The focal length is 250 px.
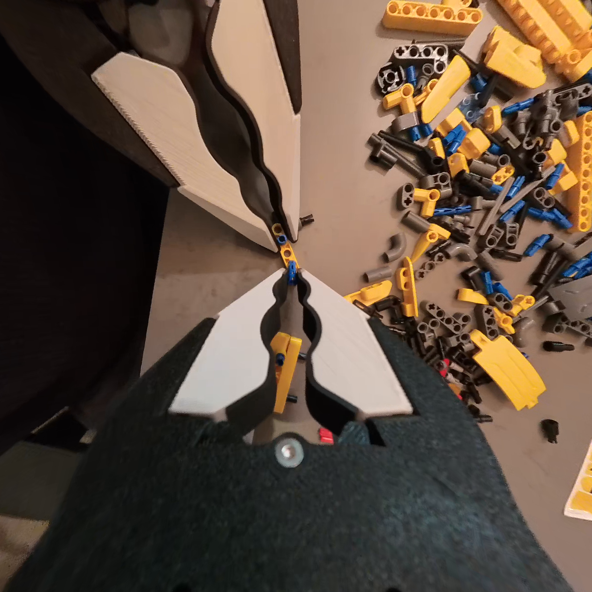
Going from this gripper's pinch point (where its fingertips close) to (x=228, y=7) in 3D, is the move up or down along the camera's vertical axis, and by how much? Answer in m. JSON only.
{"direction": "up", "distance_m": 0.084}

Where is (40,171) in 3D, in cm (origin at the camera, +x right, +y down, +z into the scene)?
(-14.4, -7.0, 14.0)

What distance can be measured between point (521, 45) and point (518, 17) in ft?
0.060

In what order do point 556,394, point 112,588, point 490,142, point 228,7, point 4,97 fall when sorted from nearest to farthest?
point 112,588 < point 228,7 < point 4,97 < point 490,142 < point 556,394

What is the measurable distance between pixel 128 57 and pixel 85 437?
0.385 m

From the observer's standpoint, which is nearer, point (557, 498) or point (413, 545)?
point (413, 545)

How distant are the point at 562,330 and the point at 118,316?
332mm

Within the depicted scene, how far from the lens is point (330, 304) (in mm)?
104

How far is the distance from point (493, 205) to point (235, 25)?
0.557 ft

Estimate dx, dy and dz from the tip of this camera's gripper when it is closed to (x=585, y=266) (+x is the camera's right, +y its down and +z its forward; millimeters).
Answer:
(194, -5, 13)

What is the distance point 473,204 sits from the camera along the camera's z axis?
0.159 metres

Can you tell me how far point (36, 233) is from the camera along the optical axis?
5.70 inches

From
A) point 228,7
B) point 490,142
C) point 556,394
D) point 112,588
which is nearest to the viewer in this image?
point 112,588

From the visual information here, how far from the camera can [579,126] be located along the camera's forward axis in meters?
0.154

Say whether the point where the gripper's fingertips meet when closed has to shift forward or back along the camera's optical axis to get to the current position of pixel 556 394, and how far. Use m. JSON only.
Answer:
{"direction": "forward", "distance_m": 0.031}

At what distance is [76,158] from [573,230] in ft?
1.062

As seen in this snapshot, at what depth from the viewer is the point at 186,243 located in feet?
0.540

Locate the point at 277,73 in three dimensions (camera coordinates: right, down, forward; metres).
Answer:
(-0.008, -0.089, 0.100)

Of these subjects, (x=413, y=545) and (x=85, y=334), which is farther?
(x=85, y=334)

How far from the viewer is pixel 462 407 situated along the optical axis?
6.5cm

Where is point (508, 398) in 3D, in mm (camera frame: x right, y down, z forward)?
(144, 69, 168)

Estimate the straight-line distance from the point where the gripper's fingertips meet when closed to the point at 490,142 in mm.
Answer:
148

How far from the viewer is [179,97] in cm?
9.3

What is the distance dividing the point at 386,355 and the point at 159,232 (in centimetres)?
19.0

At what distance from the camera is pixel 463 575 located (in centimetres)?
3.8

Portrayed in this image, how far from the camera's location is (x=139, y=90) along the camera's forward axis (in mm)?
88

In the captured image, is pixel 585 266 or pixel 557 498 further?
pixel 557 498
